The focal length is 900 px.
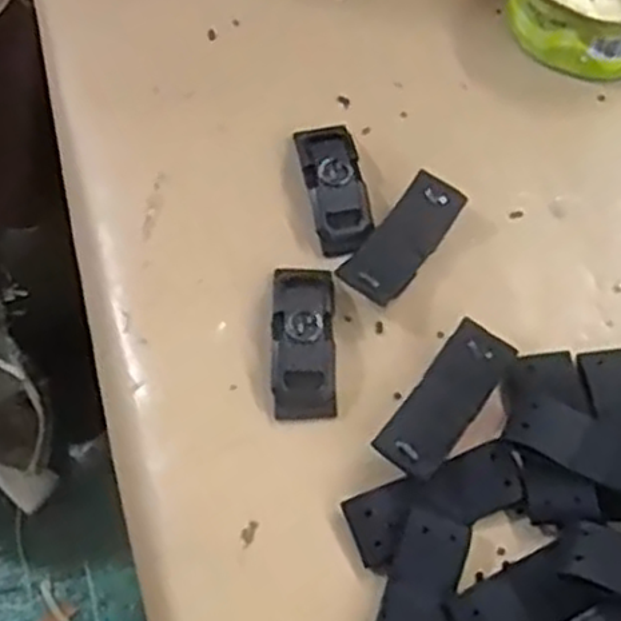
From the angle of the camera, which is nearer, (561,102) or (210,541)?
(210,541)

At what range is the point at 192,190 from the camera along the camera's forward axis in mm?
405

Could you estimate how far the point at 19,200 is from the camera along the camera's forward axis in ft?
2.188

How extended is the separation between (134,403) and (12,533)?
75.1 cm

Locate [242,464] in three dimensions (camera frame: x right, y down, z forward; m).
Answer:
(-0.026, 0.059, 0.353)

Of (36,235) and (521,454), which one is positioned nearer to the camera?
(521,454)

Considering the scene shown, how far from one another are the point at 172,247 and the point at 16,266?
0.476 metres

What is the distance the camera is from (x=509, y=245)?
39.6 centimetres

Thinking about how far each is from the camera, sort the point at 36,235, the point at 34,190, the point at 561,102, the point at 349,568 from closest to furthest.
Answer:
the point at 349,568, the point at 561,102, the point at 34,190, the point at 36,235

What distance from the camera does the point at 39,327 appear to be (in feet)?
2.788

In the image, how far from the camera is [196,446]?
1.163 ft

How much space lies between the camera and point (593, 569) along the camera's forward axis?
31.6 cm

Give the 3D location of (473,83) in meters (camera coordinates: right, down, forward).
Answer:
(0.080, -0.112, 0.437)

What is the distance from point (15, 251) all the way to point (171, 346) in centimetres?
49.8

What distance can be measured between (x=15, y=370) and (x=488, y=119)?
573mm

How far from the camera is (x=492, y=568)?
0.337m

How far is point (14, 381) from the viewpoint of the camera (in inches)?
33.61

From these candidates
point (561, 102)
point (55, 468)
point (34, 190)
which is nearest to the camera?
point (561, 102)

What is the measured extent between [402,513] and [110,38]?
27.6 centimetres

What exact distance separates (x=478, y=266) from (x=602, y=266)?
0.055 m

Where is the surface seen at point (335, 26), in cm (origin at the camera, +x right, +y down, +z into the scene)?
(1.3, -14.6, 45.3)

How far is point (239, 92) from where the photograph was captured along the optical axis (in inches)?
17.01

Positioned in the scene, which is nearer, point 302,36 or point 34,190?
point 302,36
